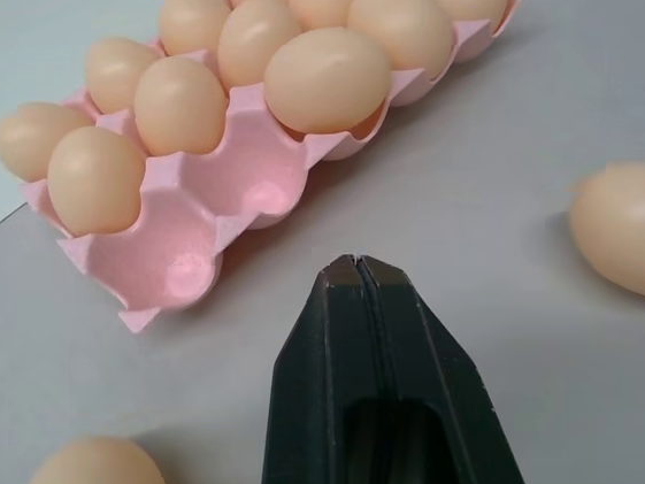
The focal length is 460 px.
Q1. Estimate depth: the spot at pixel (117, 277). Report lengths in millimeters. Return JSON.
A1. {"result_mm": 167}

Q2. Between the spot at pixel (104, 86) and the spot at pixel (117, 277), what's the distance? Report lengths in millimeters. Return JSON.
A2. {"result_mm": 95}

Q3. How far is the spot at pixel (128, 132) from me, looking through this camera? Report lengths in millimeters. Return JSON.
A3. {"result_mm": 186}

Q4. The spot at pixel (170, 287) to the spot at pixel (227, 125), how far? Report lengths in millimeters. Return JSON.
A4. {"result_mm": 69}

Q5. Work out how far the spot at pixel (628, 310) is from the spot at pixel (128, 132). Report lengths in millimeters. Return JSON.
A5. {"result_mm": 198}

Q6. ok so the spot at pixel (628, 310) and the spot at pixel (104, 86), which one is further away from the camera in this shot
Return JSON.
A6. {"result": "spot at pixel (104, 86)"}

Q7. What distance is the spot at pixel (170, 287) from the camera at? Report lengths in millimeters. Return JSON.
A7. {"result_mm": 167}

